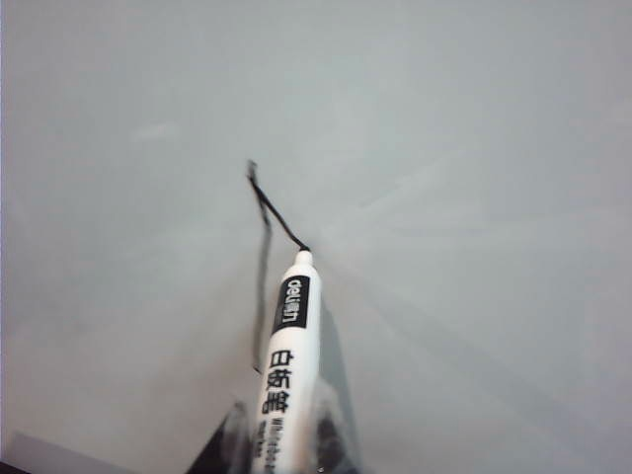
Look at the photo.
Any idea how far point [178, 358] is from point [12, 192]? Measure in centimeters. 13.4
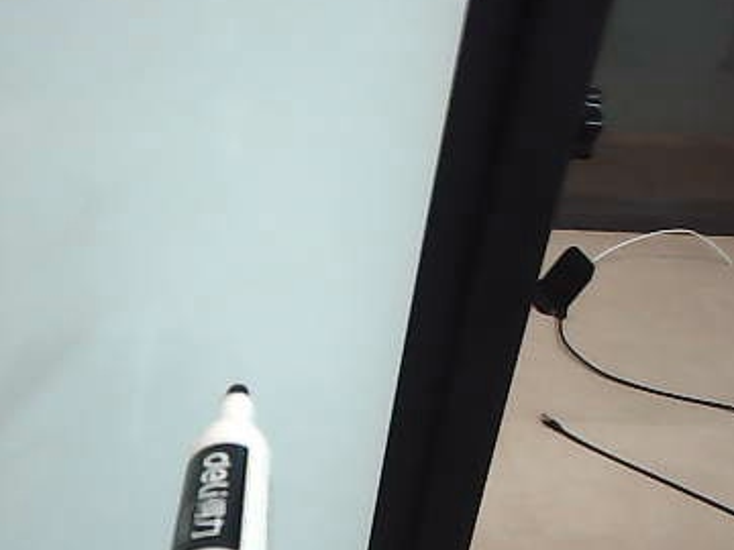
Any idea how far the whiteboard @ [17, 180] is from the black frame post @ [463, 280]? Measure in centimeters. 14.5
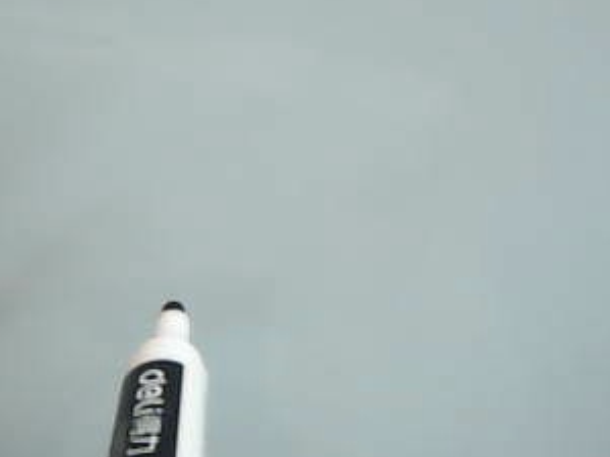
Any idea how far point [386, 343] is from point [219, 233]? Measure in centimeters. 7.6
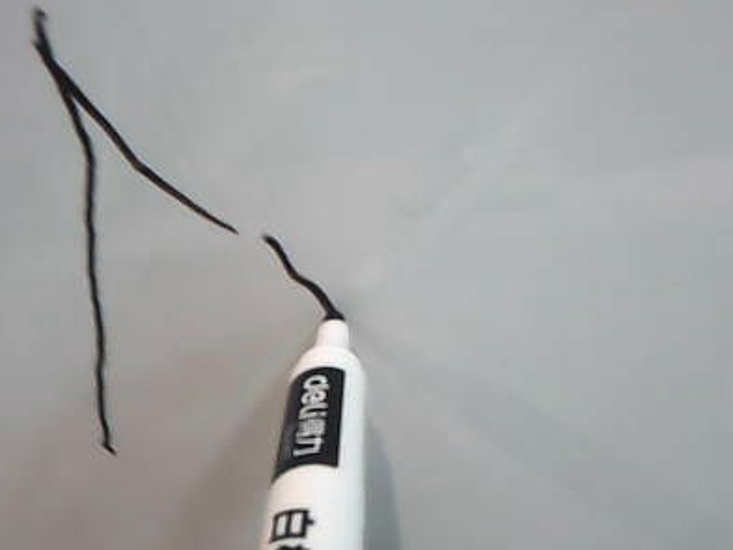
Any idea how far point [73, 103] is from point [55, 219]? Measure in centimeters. 3.1
